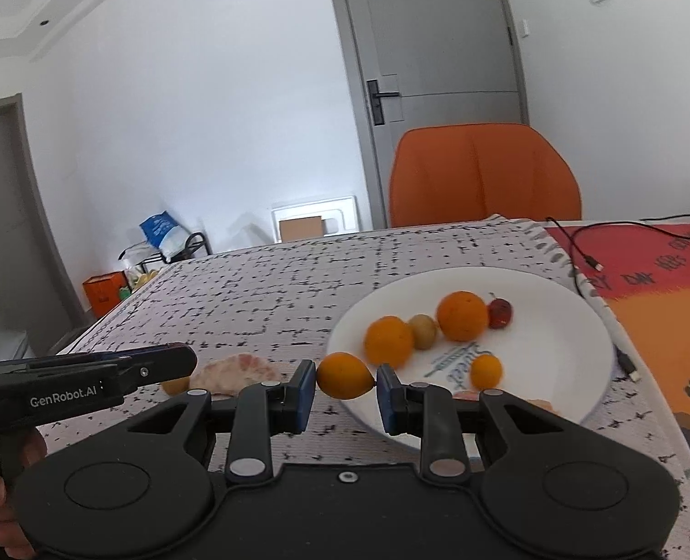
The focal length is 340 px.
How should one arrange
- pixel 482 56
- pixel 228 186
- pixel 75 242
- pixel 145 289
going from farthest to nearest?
pixel 75 242, pixel 228 186, pixel 482 56, pixel 145 289

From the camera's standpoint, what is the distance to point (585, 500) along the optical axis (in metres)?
0.037

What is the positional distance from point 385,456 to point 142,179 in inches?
88.70

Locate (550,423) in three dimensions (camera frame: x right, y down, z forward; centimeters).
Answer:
(4.9, 3.4, 6.5)

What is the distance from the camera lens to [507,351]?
0.239 m

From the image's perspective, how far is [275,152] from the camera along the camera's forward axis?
1.697m

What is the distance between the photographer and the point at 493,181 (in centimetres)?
74.0

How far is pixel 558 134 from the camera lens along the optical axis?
113.3 cm

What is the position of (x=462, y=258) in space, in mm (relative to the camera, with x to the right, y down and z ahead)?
(145, -27, 403)

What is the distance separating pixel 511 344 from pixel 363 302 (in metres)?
0.128

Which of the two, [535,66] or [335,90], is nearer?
[535,66]

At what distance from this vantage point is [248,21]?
1.362m

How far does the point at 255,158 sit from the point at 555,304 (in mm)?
1762

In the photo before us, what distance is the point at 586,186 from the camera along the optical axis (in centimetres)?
100.8

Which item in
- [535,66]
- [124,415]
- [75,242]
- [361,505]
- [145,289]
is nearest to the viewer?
[361,505]

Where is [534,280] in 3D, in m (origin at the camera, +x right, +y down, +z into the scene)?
(0.164, 0.000, 0.264)

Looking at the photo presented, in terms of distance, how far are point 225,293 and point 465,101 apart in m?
1.536

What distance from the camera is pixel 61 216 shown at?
78.96 inches

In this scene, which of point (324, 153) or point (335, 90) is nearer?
point (335, 90)

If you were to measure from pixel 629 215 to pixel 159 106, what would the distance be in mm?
2310

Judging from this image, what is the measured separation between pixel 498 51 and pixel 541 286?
164.8 centimetres

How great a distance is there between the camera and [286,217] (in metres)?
1.825

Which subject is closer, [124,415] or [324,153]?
[124,415]
